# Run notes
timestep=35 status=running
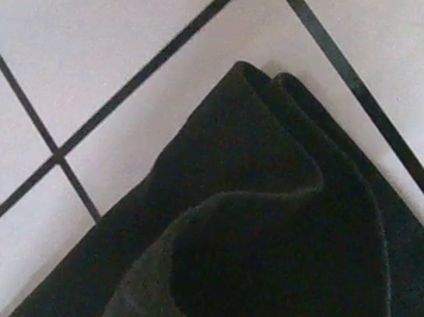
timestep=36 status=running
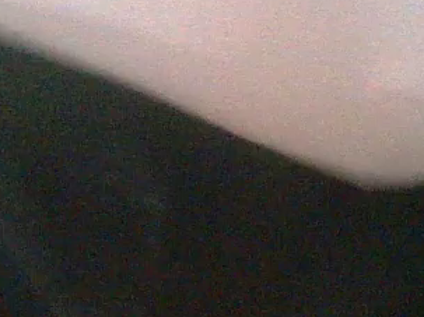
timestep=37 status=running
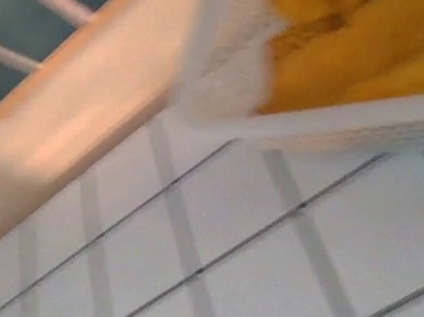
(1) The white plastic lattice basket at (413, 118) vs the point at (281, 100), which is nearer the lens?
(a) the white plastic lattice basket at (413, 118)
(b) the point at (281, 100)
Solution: a
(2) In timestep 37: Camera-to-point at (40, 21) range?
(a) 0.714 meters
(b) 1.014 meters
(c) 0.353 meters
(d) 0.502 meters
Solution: d
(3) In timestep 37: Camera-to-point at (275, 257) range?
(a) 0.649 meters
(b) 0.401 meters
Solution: b
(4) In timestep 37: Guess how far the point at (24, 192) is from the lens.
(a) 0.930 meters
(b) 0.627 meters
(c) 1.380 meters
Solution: b
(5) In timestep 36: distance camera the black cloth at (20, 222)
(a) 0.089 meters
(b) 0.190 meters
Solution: a
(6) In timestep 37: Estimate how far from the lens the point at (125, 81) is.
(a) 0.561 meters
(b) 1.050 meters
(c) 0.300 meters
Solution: a
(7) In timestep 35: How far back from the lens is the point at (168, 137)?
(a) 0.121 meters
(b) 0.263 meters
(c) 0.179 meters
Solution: c
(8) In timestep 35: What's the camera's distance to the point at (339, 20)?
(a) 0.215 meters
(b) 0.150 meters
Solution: b
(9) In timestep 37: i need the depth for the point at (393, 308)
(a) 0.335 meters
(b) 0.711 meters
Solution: a
